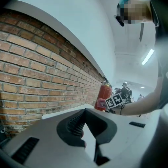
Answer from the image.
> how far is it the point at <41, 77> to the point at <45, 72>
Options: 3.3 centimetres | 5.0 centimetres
5.0 centimetres
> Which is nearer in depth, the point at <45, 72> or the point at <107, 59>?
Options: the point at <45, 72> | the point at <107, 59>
the point at <45, 72>
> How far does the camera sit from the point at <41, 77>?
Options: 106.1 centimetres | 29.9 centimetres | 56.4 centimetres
29.9 centimetres
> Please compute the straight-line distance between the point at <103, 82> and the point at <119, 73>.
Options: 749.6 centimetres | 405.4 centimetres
405.4 centimetres
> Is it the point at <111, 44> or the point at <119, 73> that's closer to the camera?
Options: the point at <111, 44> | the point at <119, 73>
the point at <111, 44>
